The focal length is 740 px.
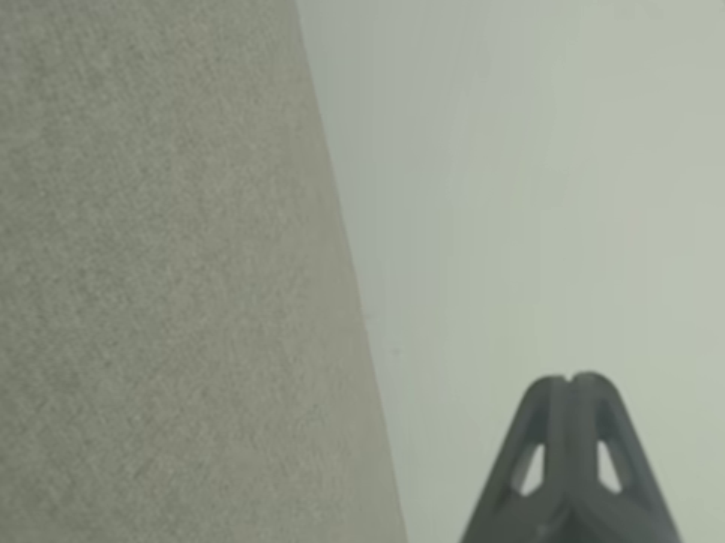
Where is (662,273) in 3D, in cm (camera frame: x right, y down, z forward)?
(25.1, -0.2, 60.0)

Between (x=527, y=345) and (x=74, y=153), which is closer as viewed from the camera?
(x=74, y=153)

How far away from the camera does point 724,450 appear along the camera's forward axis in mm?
669

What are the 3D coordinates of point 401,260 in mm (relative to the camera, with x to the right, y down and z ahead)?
(33, -10, 658)

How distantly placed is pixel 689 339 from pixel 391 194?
29.2 centimetres

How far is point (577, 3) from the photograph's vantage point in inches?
20.44

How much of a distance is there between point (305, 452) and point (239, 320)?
83 mm

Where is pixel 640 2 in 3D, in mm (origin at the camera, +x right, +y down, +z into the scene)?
(190, -193, 506)

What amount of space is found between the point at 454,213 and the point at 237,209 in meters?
0.335

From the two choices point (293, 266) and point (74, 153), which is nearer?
point (74, 153)

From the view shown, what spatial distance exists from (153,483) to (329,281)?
0.172 metres

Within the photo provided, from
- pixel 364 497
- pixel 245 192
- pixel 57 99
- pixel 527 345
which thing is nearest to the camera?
pixel 57 99

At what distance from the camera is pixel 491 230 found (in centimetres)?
62.3

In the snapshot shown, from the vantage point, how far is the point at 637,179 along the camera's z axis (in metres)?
0.567

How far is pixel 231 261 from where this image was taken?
0.304m

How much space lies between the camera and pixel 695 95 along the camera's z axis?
0.524 metres

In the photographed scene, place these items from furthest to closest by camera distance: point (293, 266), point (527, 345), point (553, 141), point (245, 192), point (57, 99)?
point (527, 345) → point (553, 141) → point (293, 266) → point (245, 192) → point (57, 99)

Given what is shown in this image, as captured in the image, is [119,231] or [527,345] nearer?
[119,231]

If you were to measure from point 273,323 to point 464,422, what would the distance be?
438 millimetres

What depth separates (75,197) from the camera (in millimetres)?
227

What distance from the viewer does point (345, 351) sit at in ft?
1.371

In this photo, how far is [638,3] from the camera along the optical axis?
0.506 metres

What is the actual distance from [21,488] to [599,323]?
521 millimetres
